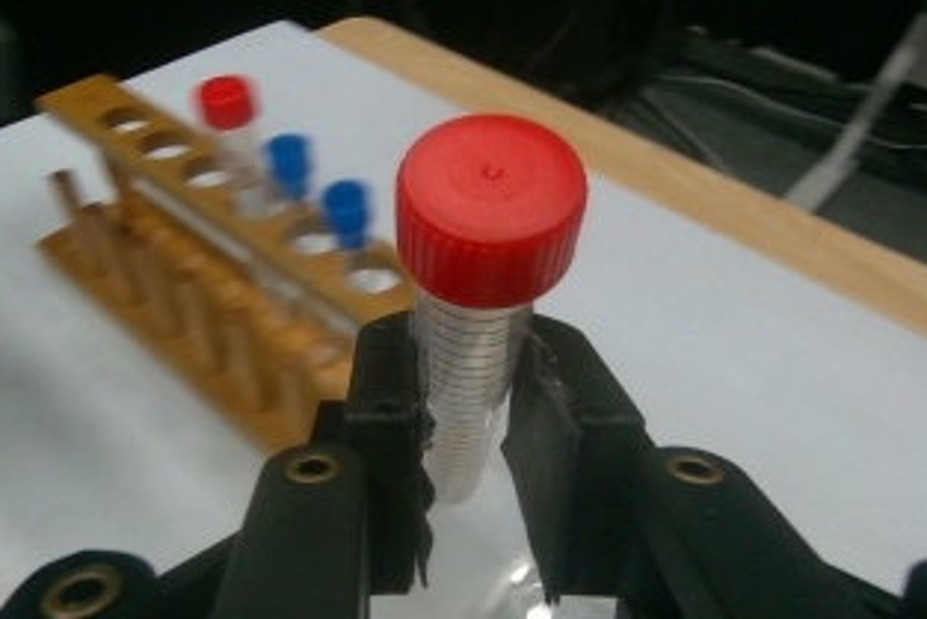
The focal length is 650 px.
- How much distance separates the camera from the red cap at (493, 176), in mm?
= 57
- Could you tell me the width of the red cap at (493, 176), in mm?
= 16
